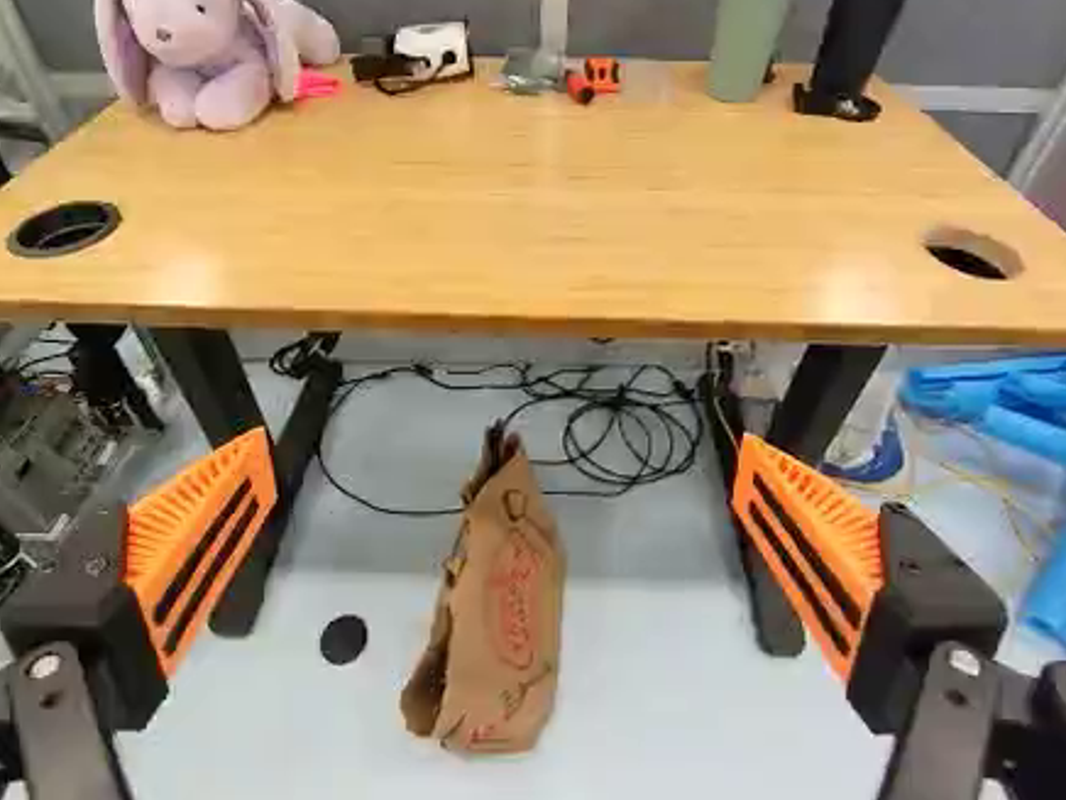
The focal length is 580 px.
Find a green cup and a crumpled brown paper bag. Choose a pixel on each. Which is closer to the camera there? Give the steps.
Green cup: at (751, 20), depth ~ 71.0 cm
Crumpled brown paper bag: at (507, 617), depth ~ 79.3 cm
Comparison: 71.0 < 79.3
Answer: green cup
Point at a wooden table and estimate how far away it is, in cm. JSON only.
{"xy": [512, 240], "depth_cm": 53.1}
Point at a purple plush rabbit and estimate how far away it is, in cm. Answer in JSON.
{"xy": [194, 42], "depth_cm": 63.2}
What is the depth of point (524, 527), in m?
0.880
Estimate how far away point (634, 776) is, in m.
0.810
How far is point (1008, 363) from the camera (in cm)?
127.5
